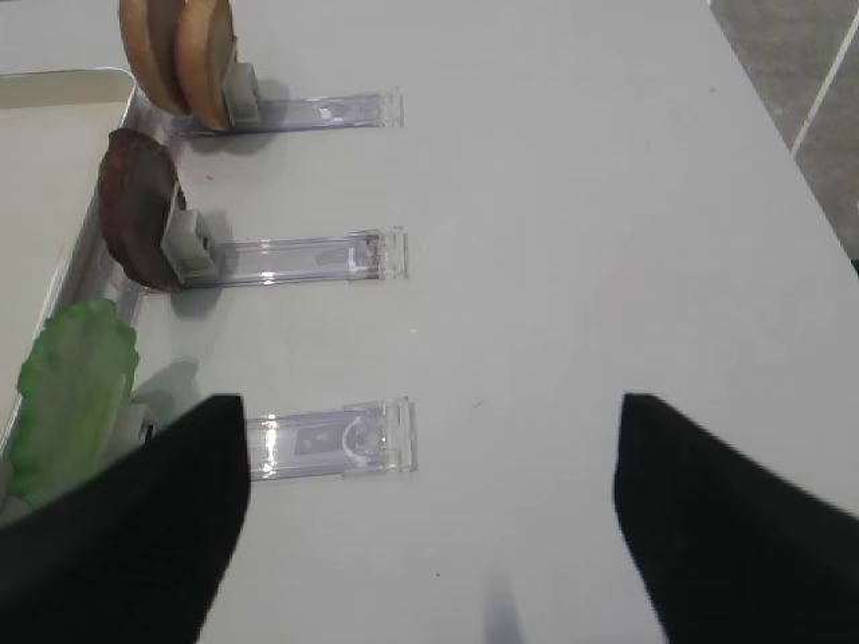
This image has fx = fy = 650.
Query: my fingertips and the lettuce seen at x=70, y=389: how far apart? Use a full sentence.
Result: The gap between the jaw tips and the lettuce seen at x=70, y=389 is about 8.5 inches.
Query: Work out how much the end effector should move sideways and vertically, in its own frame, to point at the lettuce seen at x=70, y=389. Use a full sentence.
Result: To center the lettuce seen at x=70, y=389 on the tool axis, the gripper moves 5.9 inches left and 2.7 inches down.
